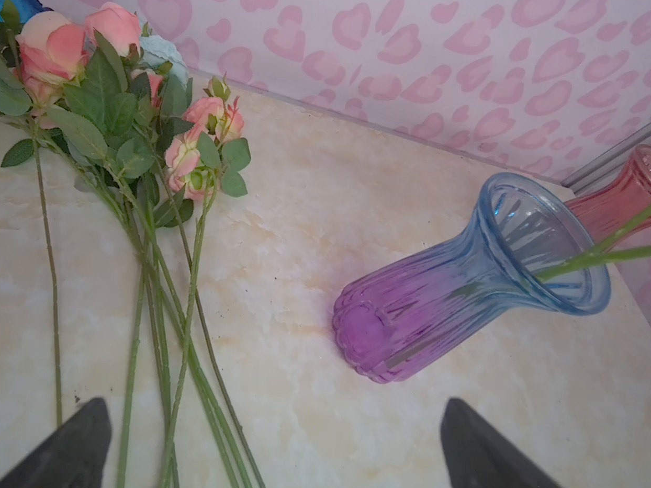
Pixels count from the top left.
The estimated depth of the point at 136,481 from the camera is 26 cm.
The distance from the camera to the point at 36,138 comes out to 31 cm.
In camera coordinates, the point at 173,367 has a depth of 31 cm.
When the point at 81,164 and the point at 442,115 are compared by distance to the camera, the closer is the point at 81,164.
